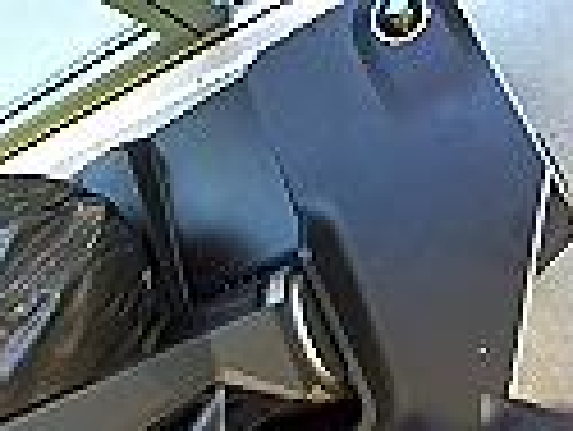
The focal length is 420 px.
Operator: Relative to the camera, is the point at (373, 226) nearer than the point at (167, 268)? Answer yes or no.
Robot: Yes
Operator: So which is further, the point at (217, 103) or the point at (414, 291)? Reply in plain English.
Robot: Of the point at (217, 103) and the point at (414, 291), the one sitting further away is the point at (217, 103).
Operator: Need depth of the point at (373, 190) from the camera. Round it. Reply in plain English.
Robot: The depth of the point at (373, 190) is 0.41m.
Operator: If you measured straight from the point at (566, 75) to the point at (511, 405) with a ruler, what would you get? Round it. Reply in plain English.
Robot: The estimated distance from the point at (511, 405) to the point at (566, 75) is 0.65m.
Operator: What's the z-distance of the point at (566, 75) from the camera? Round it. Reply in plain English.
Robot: Along the camera's viewing axis, the point at (566, 75) is 0.58m out.
